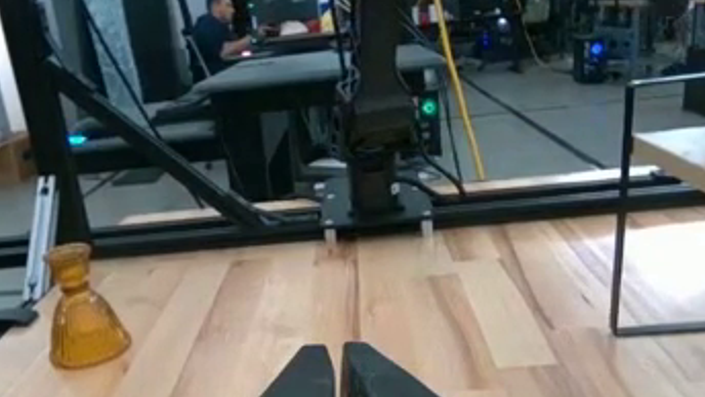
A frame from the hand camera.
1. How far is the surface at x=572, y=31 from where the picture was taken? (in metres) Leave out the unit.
5.292
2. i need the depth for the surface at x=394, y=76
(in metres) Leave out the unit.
0.701
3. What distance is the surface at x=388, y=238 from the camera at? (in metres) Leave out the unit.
0.752
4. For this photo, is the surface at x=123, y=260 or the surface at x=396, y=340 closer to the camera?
surface at x=396, y=340
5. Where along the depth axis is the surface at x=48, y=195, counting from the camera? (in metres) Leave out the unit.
0.732
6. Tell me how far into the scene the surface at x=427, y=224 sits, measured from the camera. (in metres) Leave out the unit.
0.741
